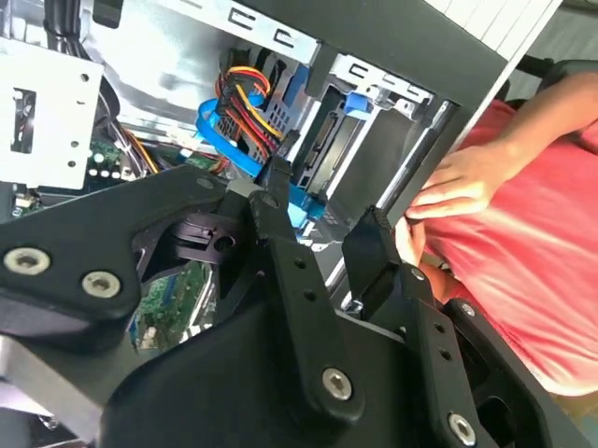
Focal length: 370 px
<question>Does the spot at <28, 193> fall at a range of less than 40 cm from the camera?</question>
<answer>Yep</answer>
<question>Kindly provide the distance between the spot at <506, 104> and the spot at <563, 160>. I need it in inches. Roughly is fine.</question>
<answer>10 in</answer>
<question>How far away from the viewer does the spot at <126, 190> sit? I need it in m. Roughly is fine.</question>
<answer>0.09 m</answer>
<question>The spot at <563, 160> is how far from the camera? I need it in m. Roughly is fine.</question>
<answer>0.63 m</answer>
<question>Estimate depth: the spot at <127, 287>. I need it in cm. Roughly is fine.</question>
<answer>7 cm</answer>
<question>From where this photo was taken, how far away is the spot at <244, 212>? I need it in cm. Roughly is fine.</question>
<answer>11 cm</answer>
